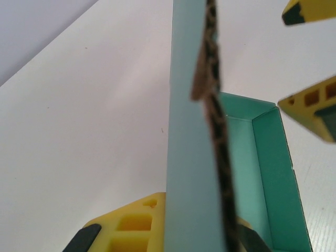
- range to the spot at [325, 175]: 11.1 inches
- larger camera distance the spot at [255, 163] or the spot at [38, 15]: the spot at [38, 15]
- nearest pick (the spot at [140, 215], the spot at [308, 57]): the spot at [140, 215]
